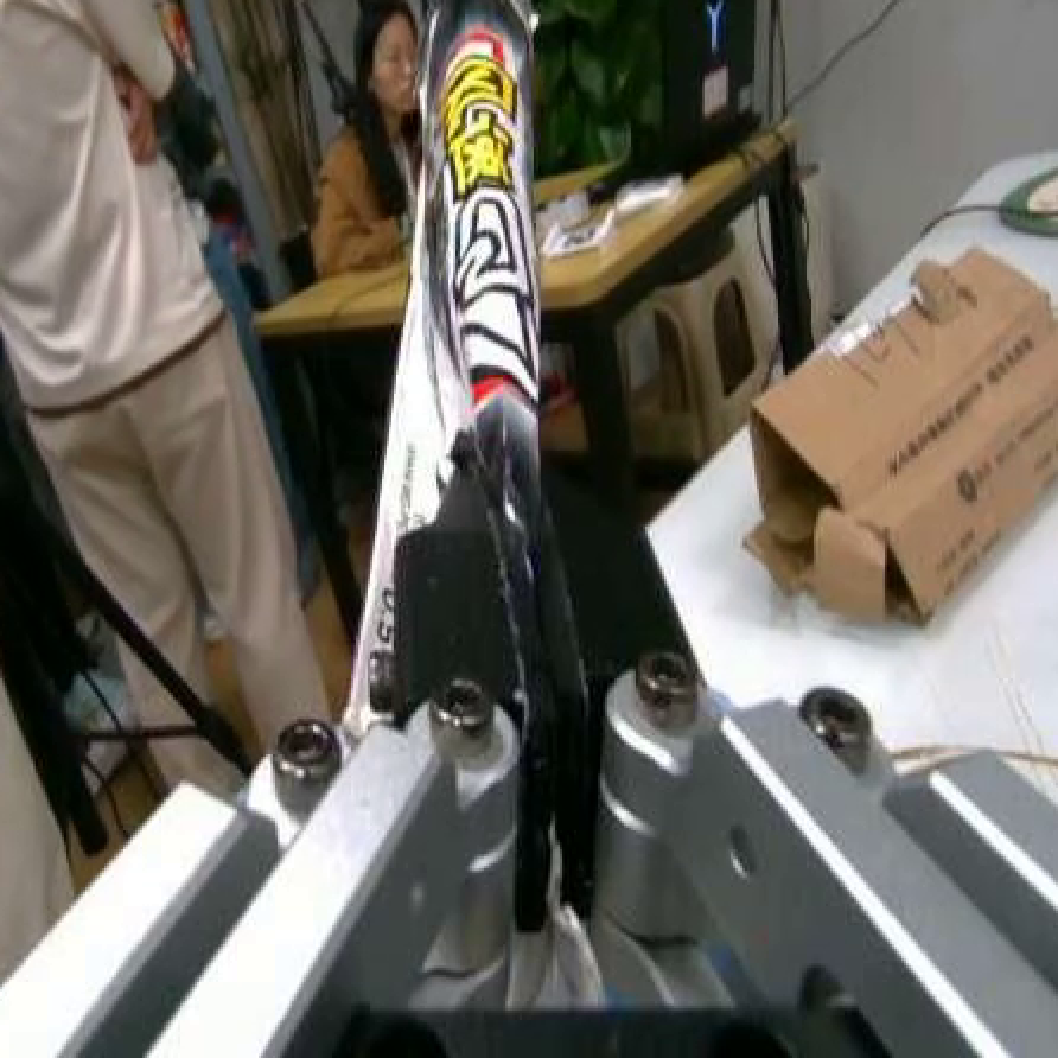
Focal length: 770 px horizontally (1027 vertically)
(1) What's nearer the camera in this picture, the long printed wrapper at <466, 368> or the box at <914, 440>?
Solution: the long printed wrapper
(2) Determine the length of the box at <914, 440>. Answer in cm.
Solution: 21.5 centimeters
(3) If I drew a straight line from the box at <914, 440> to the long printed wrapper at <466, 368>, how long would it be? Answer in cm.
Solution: 34.6 centimeters
